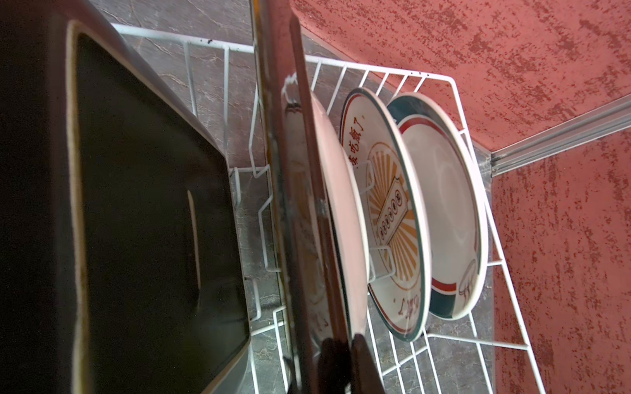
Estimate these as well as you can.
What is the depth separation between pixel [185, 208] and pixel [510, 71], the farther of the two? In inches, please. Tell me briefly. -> Just about 9.3 inches.
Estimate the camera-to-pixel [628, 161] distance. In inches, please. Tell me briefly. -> Pixel [628, 161] sits about 14.3 inches away.
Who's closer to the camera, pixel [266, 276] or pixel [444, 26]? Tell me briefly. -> Pretty sure it's pixel [266, 276].
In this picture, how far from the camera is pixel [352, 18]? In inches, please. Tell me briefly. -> About 14.7 inches from the camera.
